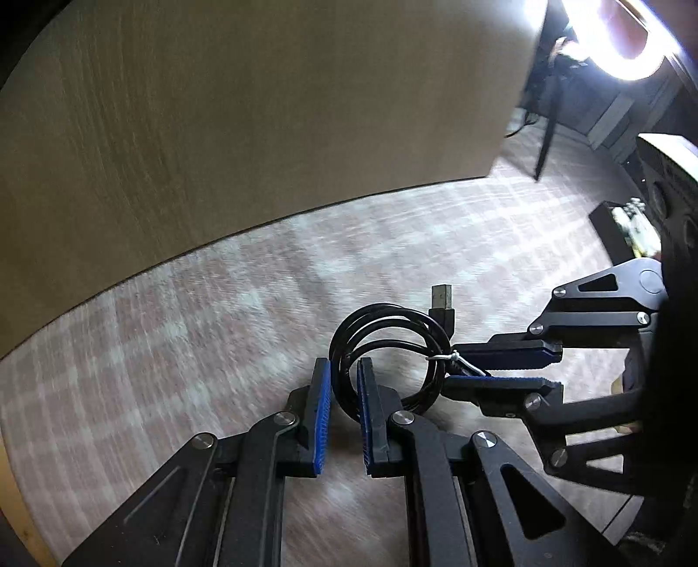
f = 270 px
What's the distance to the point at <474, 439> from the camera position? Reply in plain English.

The distance from the camera to the point at <474, 439> is 5.9 centimetres.

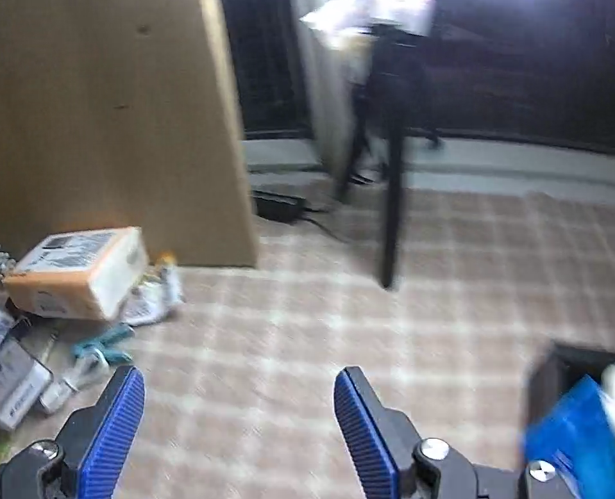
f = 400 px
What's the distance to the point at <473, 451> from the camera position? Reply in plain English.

The distance from the camera to the point at <473, 451> is 21.3 centimetres.

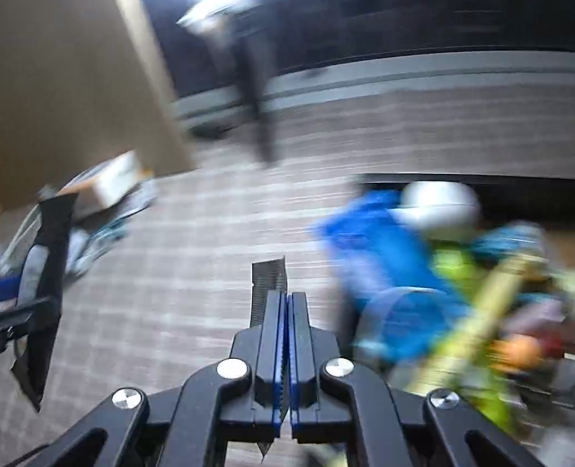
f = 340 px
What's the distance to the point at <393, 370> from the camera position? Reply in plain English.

The distance from the camera to the point at <393, 370> is 21.6 centimetres.

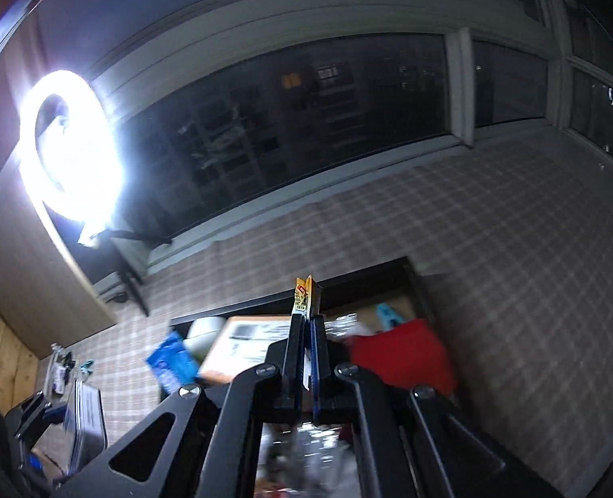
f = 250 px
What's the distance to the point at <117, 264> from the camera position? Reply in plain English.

The distance from the camera to the point at <117, 264> is 35.5 centimetres.

